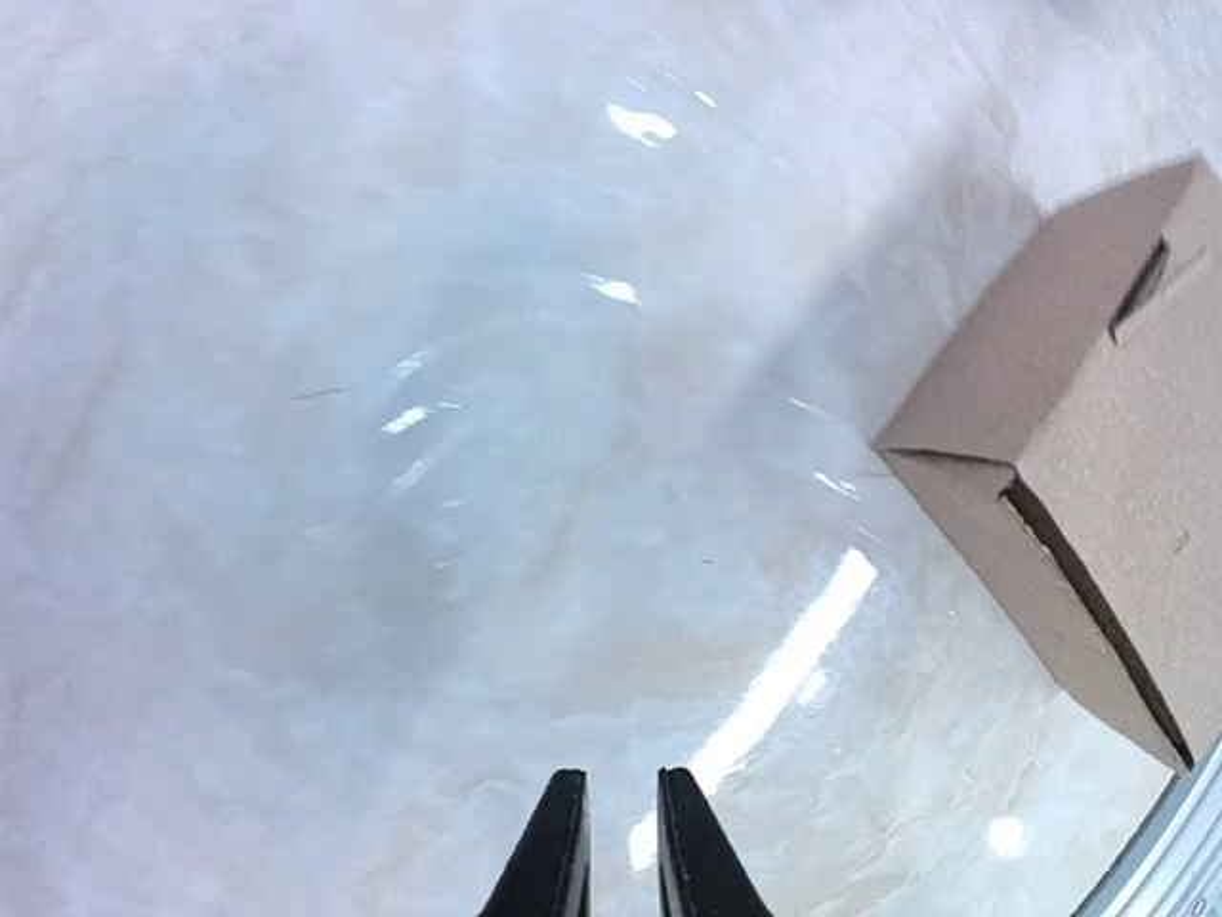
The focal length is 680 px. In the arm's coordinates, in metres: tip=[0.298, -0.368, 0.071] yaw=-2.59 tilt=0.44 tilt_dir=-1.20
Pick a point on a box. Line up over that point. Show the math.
Box: at (1054, 440)
Spot straight below the gripper: (596, 664)
Offset right in the picture ≈ 0.076 m
Offset up in the picture ≈ 0.052 m
Picture right, in the arm's axes = (cos(yaw), sin(yaw)) = (cos(-2.59), sin(-2.59)) = (-0.852, -0.524)
Picture up, in the arm's axes = (-sin(yaw), cos(yaw)) = (0.524, -0.852)
Move = offset right * picture right + offset up * picture up = 0.076 * (-0.852, -0.524) + 0.052 * (0.524, -0.852) = (-0.038, -0.084) m
Target = tip + move = (0.298, -0.368) + (-0.038, -0.084) = (0.260, -0.452) m
Distance to move = sqrt((-0.038)^2 + (-0.084)^2) = 0.092 m
Lined up already (within 0.02 m)? 0.092 >= 0.02, so no
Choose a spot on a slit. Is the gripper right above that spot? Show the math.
Slit: at (1079, 587)
Spot straight below the gripper: (596, 664)
Offset right in the picture ≈ 0.090 m
Offset up in the picture ≈ 0.023 m
Picture right, in the arm's axes = (cos(yaw), sin(yaw)) = (cos(-2.59), sin(-2.59)) = (-0.852, -0.524)
Picture up, in the arm's axes = (-sin(yaw), cos(yaw)) = (0.524, -0.852)
Move = offset right * picture right + offset up * picture up = 0.090 * (-0.852, -0.524) + 0.023 * (0.524, -0.852) = (-0.065, -0.067) m
Target = tip + move = (0.298, -0.368) + (-0.065, -0.067) = (0.233, -0.435) m
Distance to move = sqrt((-0.065)^2 + (-0.067)^2) = 0.093 m
Lined up (within 0.02 m)? 0.093 >= 0.02, so no
